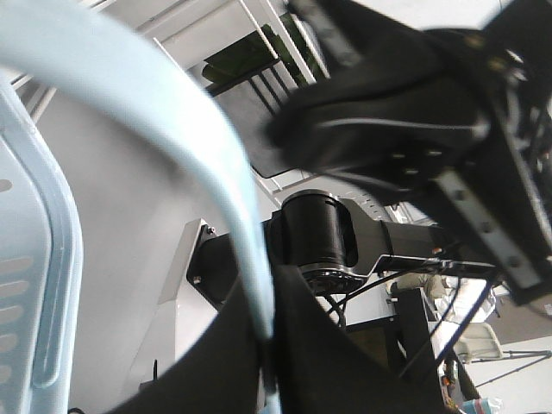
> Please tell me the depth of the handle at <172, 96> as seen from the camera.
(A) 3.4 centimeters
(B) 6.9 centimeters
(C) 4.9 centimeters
(B)
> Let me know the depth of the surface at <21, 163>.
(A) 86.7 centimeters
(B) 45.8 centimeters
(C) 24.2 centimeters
(C)
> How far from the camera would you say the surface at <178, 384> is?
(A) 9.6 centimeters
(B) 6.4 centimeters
(B)
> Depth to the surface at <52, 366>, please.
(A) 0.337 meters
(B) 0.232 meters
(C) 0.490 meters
(B)
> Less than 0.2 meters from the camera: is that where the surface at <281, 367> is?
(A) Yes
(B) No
(A)
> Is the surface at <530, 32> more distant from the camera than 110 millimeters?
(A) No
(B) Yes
(B)
